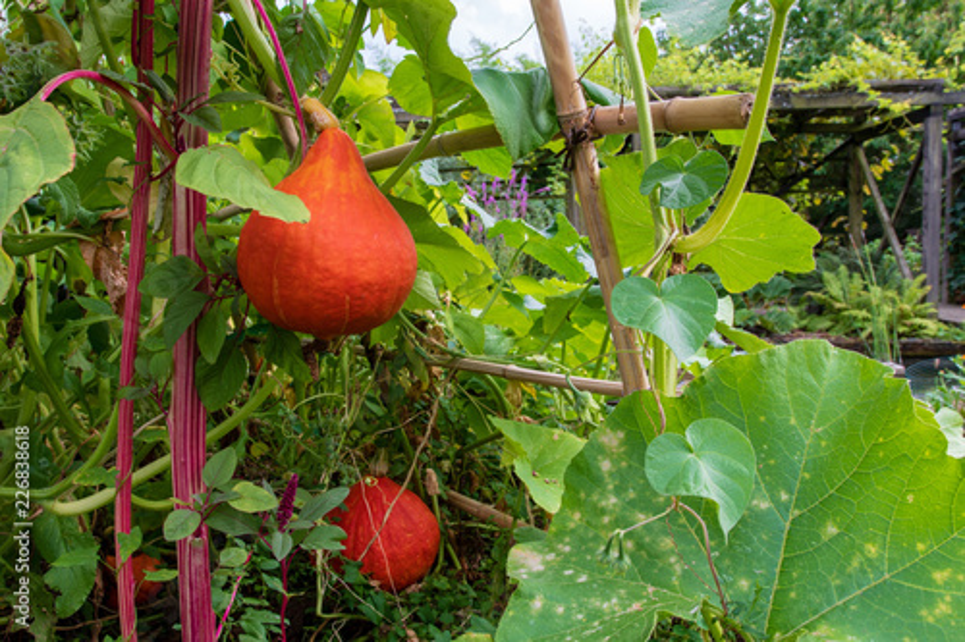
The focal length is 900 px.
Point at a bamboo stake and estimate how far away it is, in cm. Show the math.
Pixel: (603, 126)
Edge pixels: (367, 157), (749, 107)
Apparent span = sqrt((749 - 367)^2 + (157 - 107)^2) = 385 px
Actual span: about 37.3 cm
Distance from the camera = focal length * actual span / apparent span = 900 * 37.3 / 385 = 87.2 cm
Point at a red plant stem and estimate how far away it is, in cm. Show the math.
Pixel: (122, 95)
Edge pixels: (62, 74), (176, 153)
Apparent span = sqrt((176 - 62)^2 + (153 - 74)^2) = 139 px
Actual span: about 12.2 cm
Distance from the camera = focal length * actual span / apparent span = 900 * 12.2 / 139 = 79.0 cm
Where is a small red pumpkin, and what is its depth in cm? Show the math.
Pixel: (329, 247)
Edge pixels: (317, 336), (346, 133)
Apparent span = sqrt((346 - 317)^2 + (336 - 133)^2) = 205 px
Actual span: about 17.9 cm
Distance from the camera = focal length * actual span / apparent span = 900 * 17.9 / 205 = 78.6 cm
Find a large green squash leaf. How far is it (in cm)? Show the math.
Pixel: (759, 243)
Edge pixels: (691, 265), (809, 226)
Apparent span = sqrt((809 - 691)^2 + (265 - 226)^2) = 124 px
Actual span: about 15.1 cm
Distance from the camera = focal length * actual span / apparent span = 900 * 15.1 / 124 = 109.6 cm
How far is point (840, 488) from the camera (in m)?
0.851
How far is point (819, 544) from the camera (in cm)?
84.8
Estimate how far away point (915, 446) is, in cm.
83.6
